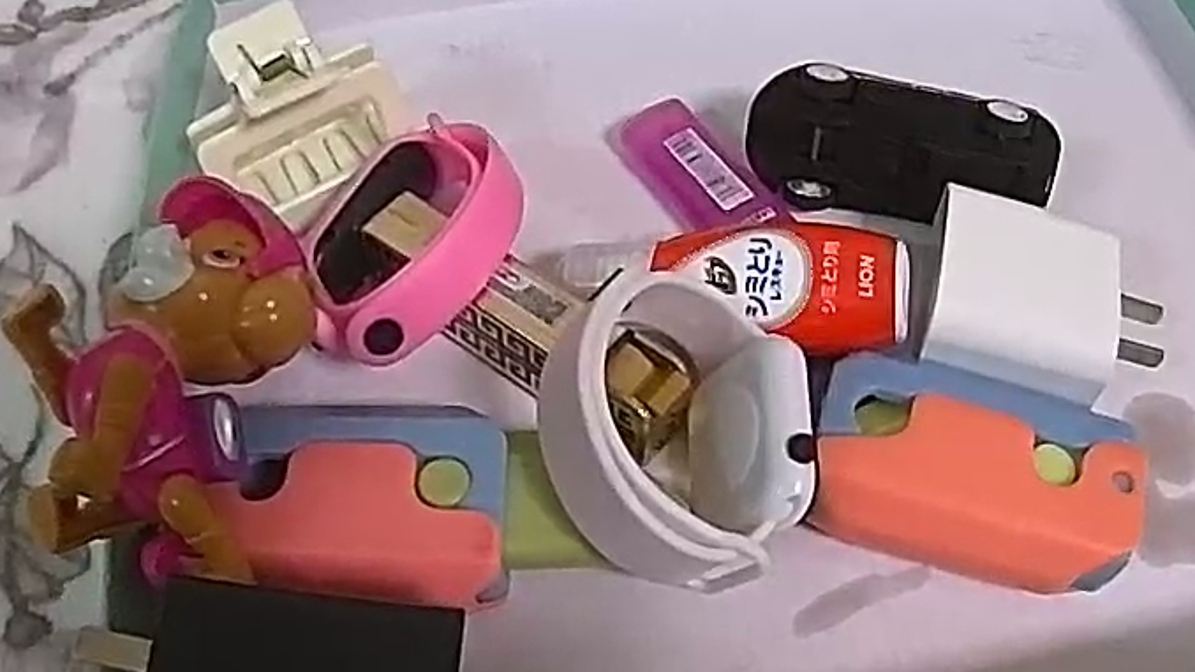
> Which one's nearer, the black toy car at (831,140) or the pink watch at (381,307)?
It looks like the pink watch is nearer.
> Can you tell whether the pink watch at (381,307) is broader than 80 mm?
No
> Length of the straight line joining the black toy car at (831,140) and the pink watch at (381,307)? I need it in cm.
Roughly 11.4 cm.
